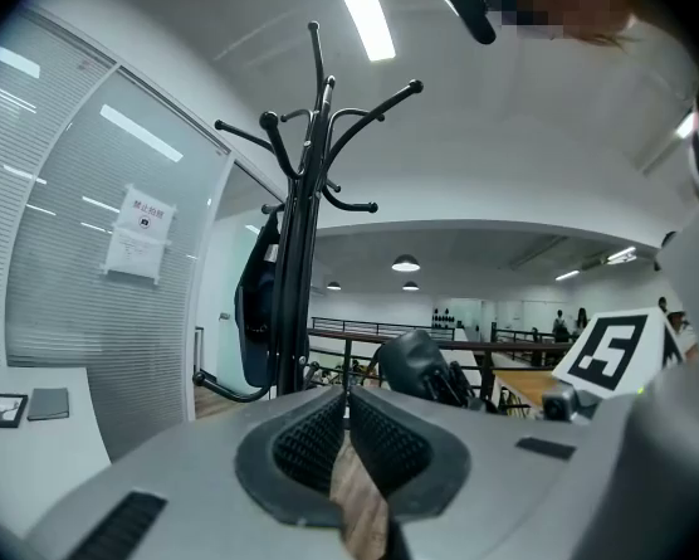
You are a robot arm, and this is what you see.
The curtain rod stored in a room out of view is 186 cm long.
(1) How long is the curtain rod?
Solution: The curtain rod is 186 cm long.
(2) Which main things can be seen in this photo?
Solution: Coat stand, glass partition, paper sign, railing, lamps, black-and-white marker, gripper
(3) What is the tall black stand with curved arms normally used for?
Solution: Hanging coats and bags
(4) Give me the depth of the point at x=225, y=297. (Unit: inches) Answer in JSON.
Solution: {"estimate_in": 82.5}
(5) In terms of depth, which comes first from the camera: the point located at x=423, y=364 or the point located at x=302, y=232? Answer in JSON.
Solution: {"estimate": "point located at x=423, y=364"}
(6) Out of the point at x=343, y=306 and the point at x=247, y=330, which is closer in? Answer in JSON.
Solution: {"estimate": "point at x=247, y=330"}
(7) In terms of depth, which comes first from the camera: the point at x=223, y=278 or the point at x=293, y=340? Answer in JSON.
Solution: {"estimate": "point at x=293, y=340"}
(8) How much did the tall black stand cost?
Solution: Can't tell from the photo
